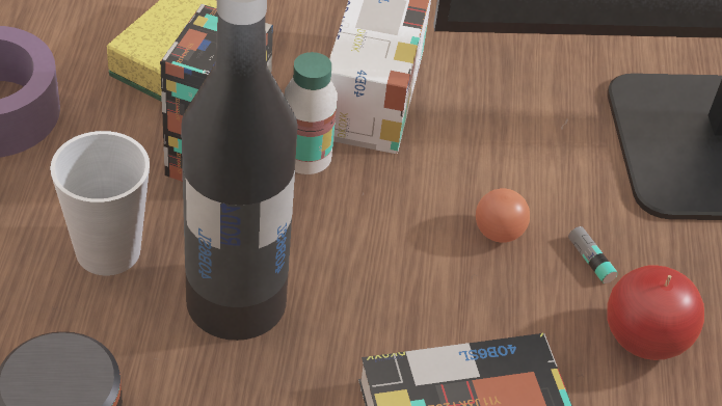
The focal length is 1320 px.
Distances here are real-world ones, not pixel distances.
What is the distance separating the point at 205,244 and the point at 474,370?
21.1cm

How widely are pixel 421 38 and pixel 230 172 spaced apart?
0.339 m

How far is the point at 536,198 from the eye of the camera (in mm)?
1093

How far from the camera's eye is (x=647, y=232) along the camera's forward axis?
1078mm

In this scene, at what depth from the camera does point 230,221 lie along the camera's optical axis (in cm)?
87.4

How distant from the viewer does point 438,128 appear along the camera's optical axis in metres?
1.140

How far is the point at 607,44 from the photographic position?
123.3 cm

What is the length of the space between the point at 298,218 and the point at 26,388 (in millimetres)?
269

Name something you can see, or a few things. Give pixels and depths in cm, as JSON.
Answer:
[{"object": "ball", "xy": [502, 215], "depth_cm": 102.7}, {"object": "cup", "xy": [99, 177], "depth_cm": 99.6}, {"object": "can", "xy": [58, 393], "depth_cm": 88.8}]

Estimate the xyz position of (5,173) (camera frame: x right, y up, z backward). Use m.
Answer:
(-0.289, 0.024, -1.064)

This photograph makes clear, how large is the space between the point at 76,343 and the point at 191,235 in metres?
0.112

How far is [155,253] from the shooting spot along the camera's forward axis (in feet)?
3.350

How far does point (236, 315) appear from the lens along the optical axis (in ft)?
3.116

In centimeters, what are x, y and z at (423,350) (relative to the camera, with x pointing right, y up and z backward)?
(4.5, -10.6, -94.6)

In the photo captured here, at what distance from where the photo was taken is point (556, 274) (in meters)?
1.040
